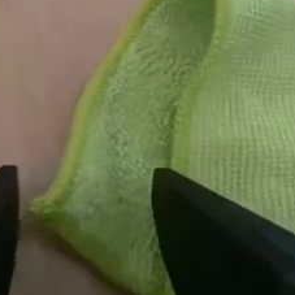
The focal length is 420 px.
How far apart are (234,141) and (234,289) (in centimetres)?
5.4

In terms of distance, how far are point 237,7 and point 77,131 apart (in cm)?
5.6

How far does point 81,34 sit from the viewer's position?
12.7 centimetres

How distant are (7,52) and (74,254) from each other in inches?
2.32

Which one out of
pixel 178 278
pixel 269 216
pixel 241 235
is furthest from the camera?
pixel 269 216

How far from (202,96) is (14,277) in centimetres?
6.9

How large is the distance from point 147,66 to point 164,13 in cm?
1.8

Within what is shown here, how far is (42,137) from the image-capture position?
111 mm

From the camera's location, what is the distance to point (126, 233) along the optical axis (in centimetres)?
11.0

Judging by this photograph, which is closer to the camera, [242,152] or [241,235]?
[241,235]

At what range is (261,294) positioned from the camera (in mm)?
70

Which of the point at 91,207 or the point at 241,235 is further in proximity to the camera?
the point at 91,207

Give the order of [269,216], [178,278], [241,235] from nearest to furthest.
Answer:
[241,235], [178,278], [269,216]

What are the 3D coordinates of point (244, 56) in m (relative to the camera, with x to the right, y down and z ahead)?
(0.027, -0.026, 0.129)

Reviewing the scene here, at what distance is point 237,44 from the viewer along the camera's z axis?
0.12 m

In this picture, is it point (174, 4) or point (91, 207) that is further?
point (174, 4)

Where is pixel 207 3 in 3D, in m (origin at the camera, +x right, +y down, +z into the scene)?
(0.017, -0.042, 0.128)

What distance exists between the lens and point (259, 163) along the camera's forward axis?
0.12 m

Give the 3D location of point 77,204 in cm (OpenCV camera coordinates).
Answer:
(-1.8, 1.4, 10.6)

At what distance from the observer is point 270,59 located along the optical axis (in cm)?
13.4

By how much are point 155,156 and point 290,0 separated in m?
0.06

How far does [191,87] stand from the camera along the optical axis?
12.2cm

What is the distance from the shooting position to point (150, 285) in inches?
4.26
